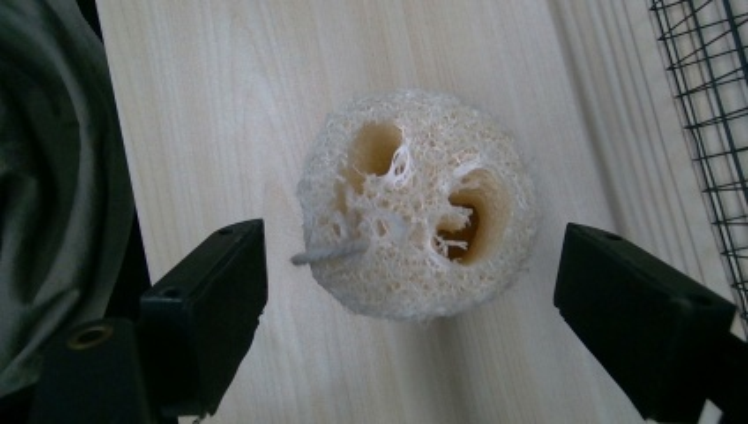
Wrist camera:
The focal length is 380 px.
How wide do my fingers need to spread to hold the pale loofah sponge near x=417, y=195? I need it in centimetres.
5.7cm
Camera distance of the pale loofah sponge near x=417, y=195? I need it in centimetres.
9.2cm
